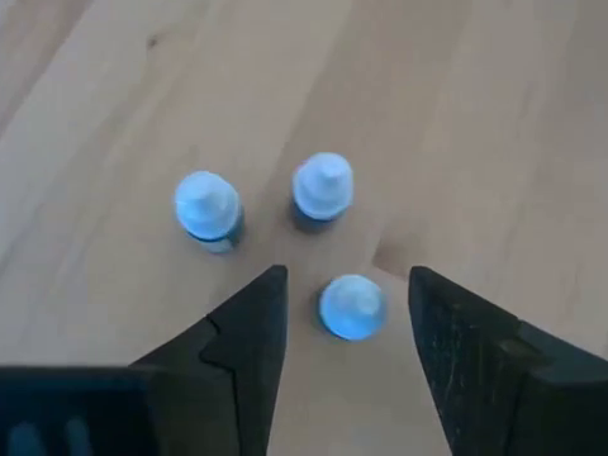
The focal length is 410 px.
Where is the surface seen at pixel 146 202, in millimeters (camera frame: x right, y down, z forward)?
(-54, -9, 141)

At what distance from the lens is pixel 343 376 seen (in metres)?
0.134

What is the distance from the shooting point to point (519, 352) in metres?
0.064

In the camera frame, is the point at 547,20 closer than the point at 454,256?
No

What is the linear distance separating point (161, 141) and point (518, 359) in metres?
0.131

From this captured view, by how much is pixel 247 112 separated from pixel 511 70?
0.113 metres

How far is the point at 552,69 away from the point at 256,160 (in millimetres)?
135

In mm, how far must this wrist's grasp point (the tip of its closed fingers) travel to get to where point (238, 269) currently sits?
47

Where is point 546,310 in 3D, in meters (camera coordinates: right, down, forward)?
(0.089, 0.030, 0.149)

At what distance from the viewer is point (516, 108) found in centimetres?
17.0

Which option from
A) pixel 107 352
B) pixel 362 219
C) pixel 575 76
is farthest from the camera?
pixel 575 76

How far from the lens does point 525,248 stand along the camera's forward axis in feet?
0.508

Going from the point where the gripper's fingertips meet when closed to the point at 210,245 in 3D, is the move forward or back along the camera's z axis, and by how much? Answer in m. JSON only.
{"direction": "forward", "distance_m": 0.019}

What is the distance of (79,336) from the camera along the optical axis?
0.423 ft

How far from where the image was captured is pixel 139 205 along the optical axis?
140 mm

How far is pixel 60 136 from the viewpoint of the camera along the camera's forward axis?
0.471ft

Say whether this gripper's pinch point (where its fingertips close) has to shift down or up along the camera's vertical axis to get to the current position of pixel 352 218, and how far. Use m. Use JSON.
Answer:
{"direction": "up", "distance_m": 0.023}

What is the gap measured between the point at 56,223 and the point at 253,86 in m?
0.085

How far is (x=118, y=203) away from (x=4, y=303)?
0.151 ft

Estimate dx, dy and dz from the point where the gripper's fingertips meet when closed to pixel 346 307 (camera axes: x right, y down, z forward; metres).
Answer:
(0.000, 0.004, 0.011)

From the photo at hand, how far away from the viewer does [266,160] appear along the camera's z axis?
152 mm

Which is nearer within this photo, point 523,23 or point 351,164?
point 351,164

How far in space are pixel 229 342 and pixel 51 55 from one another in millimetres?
143

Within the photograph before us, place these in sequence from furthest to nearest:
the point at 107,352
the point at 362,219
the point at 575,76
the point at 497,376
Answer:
the point at 575,76
the point at 362,219
the point at 107,352
the point at 497,376

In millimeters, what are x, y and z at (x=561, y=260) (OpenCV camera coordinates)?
(98, 12, 155)

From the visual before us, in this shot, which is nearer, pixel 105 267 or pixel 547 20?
pixel 105 267

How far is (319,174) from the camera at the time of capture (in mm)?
110
